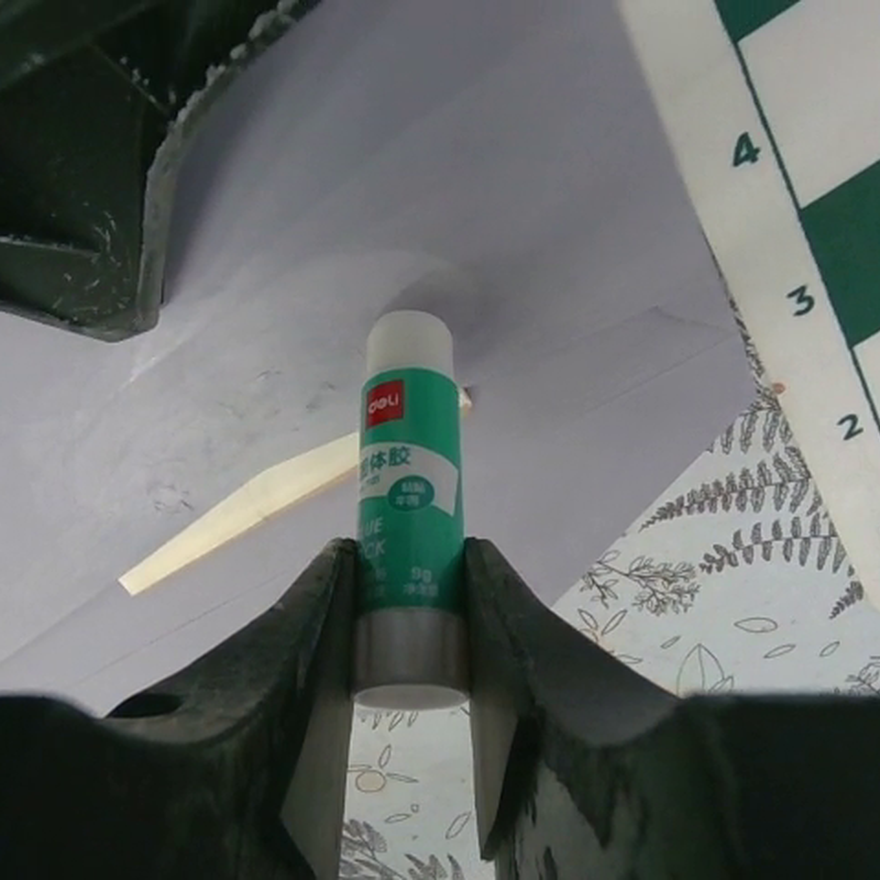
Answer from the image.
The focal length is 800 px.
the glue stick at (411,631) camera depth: 12.5 centimetres.
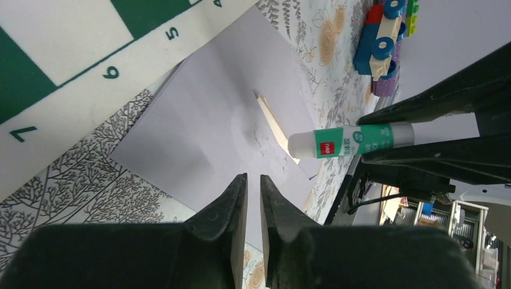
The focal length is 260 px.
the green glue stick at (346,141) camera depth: 16.3 centimetres.
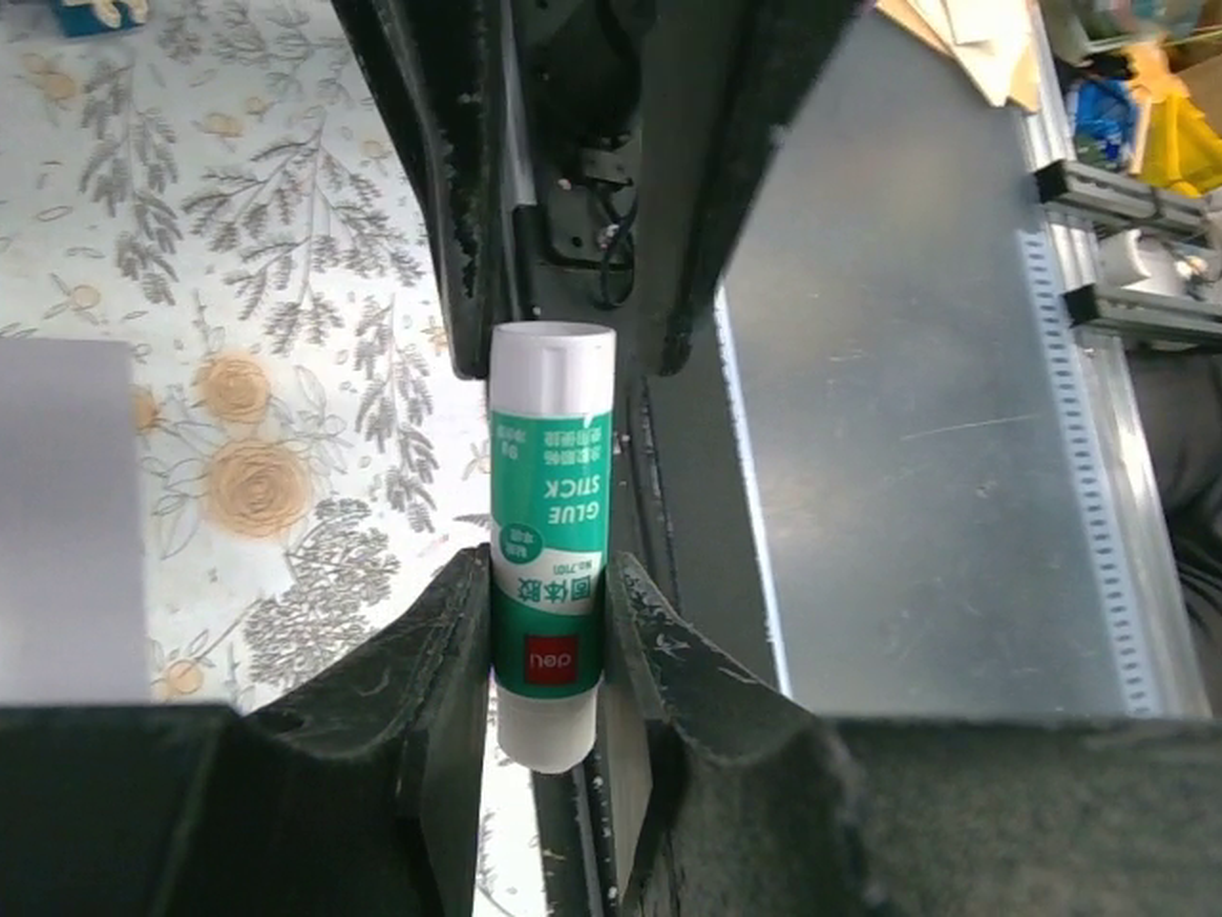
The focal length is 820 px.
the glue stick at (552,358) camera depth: 11.8 centimetres.
